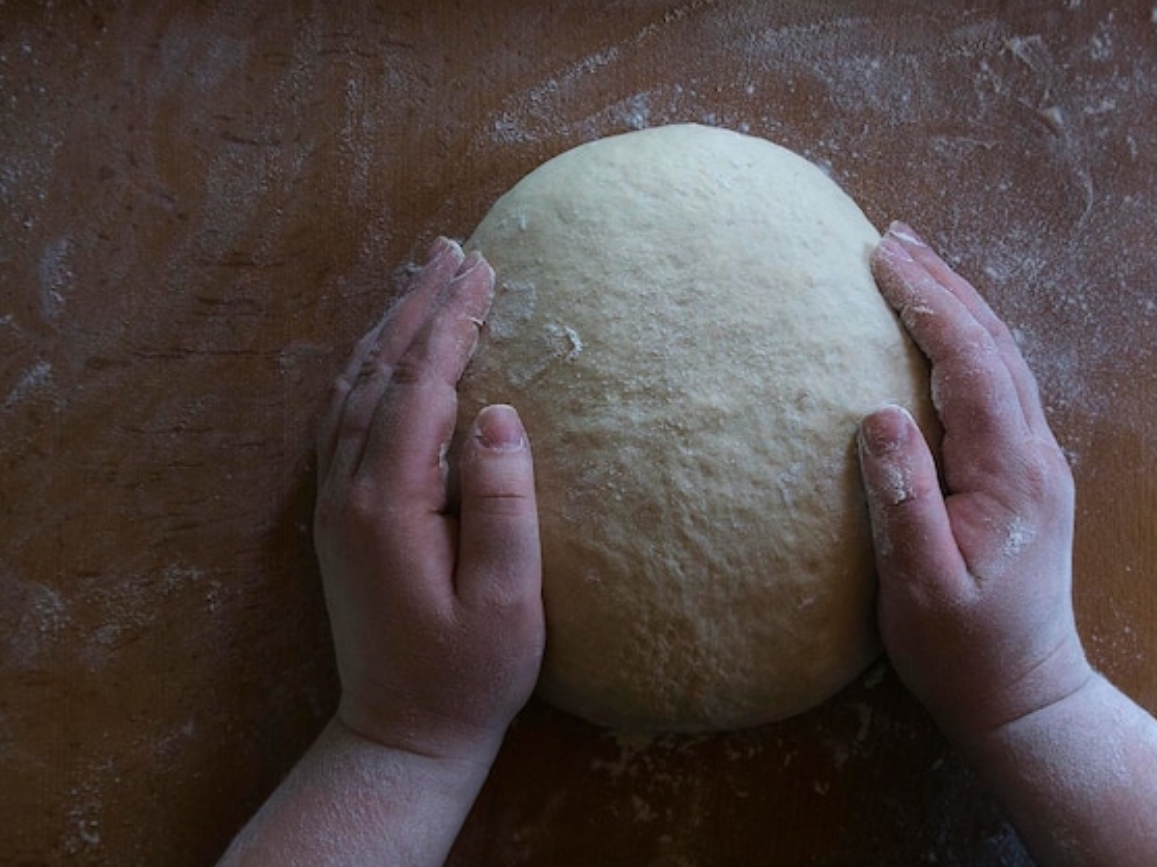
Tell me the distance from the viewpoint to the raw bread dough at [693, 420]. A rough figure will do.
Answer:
23in
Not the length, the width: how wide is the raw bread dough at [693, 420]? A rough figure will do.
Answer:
6in
